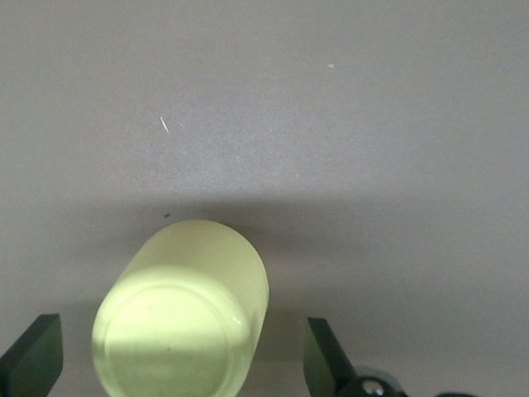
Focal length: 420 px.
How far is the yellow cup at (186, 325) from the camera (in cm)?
14.5
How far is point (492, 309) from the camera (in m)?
0.21
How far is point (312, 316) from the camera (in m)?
0.22
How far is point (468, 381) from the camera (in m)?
0.21
